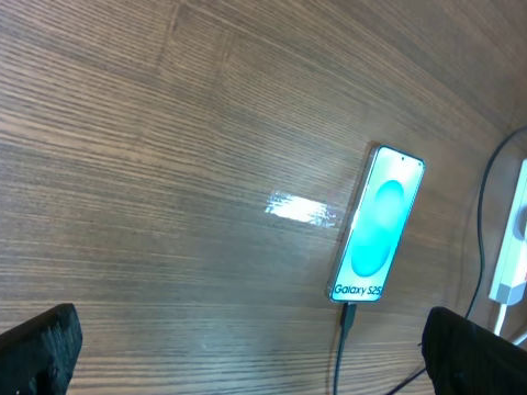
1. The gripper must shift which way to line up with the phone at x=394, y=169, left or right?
right
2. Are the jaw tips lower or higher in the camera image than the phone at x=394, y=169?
lower
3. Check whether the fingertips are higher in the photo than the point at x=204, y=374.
yes
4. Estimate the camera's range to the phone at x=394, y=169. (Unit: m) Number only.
0.315
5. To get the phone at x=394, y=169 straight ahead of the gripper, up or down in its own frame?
down
